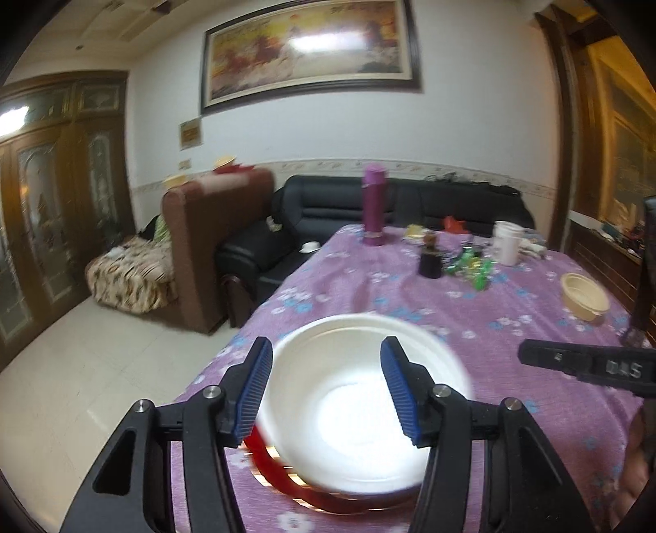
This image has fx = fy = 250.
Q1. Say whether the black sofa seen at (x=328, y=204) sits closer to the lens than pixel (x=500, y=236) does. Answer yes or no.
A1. No.

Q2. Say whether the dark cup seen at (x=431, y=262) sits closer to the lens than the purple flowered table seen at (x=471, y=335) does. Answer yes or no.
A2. No.

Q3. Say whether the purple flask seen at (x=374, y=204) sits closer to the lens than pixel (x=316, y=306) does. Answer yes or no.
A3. No.

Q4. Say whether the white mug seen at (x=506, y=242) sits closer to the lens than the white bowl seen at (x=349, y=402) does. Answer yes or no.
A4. No.

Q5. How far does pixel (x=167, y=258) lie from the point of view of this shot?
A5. Close to 1307 millimeters.

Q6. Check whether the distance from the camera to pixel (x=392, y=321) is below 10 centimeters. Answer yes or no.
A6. No.

